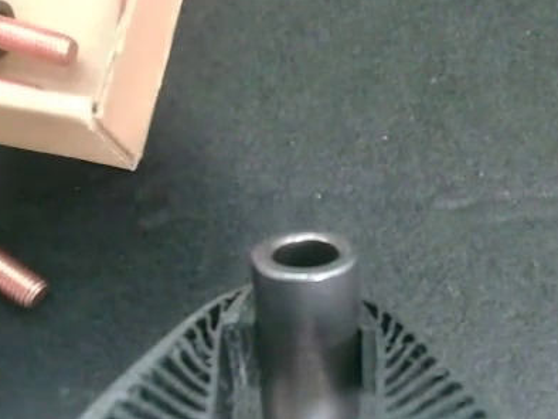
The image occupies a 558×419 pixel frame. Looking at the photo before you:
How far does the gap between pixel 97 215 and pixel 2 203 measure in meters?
0.029

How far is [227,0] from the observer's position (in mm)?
217

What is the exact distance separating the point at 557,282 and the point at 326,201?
76 millimetres

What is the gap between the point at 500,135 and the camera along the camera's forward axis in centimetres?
20.2

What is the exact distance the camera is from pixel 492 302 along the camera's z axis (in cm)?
19.1

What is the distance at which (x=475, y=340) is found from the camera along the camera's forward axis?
18.9cm

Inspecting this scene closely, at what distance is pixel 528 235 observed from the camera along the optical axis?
0.639ft

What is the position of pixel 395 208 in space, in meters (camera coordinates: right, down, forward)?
(0.037, 0.000, 0.199)

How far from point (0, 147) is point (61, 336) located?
0.063m

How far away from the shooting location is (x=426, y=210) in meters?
0.199

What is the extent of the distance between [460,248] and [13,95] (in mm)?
132

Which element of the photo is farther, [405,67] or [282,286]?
[405,67]

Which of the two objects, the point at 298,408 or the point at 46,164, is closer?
the point at 298,408

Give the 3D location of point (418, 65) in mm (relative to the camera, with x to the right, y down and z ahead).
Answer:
(46, -48, 209)

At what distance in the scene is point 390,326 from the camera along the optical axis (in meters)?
0.116

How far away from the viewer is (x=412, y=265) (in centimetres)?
19.5

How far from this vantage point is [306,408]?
119 millimetres

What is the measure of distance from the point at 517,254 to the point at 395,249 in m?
0.038

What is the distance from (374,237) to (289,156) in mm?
38

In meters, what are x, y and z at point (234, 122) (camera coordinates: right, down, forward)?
(-0.014, -0.028, 0.209)
